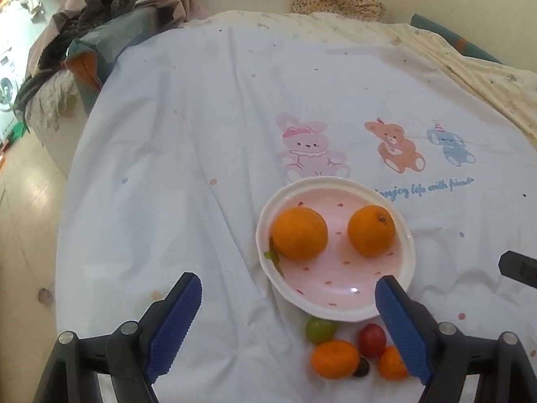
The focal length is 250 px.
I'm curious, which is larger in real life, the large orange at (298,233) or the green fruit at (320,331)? The large orange
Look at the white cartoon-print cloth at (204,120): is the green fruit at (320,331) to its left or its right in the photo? Right
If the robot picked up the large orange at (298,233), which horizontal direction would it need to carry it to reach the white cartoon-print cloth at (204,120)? Left
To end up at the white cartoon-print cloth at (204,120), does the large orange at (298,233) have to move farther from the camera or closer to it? Farther
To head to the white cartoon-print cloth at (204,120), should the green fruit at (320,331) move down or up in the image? Up
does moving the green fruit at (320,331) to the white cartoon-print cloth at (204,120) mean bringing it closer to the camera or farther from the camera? Farther
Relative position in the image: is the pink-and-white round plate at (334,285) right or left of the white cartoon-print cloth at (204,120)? Right
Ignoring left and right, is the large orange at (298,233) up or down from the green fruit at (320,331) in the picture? Up
